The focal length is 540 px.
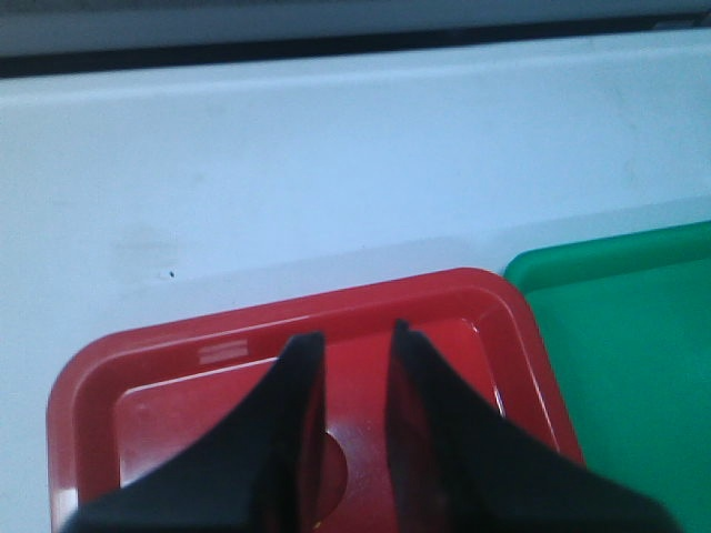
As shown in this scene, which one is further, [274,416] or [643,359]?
[643,359]

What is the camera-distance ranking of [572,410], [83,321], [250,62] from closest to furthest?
1. [83,321]
2. [572,410]
3. [250,62]

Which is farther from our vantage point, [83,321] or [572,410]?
[572,410]

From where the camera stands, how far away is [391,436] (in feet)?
0.364

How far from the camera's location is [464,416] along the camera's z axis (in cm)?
8.1

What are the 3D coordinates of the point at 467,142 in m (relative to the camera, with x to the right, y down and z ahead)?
(0.081, -0.072, 0.397)

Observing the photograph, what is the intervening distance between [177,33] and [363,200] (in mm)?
167

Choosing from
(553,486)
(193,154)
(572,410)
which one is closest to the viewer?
(553,486)

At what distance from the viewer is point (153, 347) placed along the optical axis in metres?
0.285

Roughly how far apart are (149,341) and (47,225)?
0.109 meters

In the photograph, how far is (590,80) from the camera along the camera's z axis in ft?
1.422

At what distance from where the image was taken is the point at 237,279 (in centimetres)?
33.6

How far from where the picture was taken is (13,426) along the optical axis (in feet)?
0.951

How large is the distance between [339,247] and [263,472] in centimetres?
28.9

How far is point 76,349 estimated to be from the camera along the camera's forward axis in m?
0.308

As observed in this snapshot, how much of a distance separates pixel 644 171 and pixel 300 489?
0.404m

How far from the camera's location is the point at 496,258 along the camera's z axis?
367 millimetres

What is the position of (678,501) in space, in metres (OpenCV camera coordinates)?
(0.190, 0.153, 0.324)

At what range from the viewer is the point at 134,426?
0.295 m

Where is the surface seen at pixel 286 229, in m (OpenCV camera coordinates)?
(-0.046, -0.008, 0.353)

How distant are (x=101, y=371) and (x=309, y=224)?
14.7 cm

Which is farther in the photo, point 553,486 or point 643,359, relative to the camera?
point 643,359

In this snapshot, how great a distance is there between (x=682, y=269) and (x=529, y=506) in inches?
15.29
